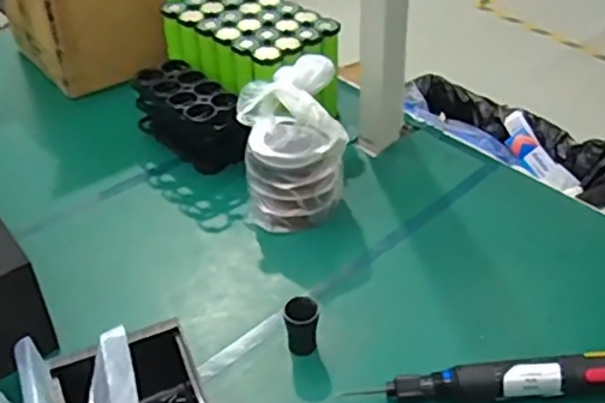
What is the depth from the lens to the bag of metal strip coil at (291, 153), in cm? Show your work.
Edge pixels: (284, 65), (307, 226)
Physical size parallel to the image plane: about 18.4 cm
Size in the image = sqrt((307 - 284)^2 + (226 - 65)^2) = 163 px
Focal length: about 670 px
Depth = focal length * physical size / size in the image = 670 * 18.4 / 163 = 75.6 cm
